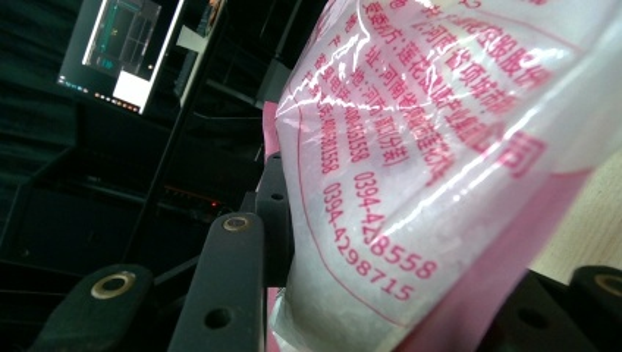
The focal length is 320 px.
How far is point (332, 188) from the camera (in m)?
0.076
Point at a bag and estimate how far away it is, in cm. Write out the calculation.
Location: (411, 147)
Edge pixels: (285, 176), (587, 176)
Span in the image = 587 - 285 = 302 px
Actual span ≈ 6.8 cm
Distance from the camera = focal length × actual span / span in the image = 320 × 6.8 / 302 = 7.2 cm
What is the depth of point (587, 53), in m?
0.050
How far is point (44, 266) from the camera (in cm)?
147.6
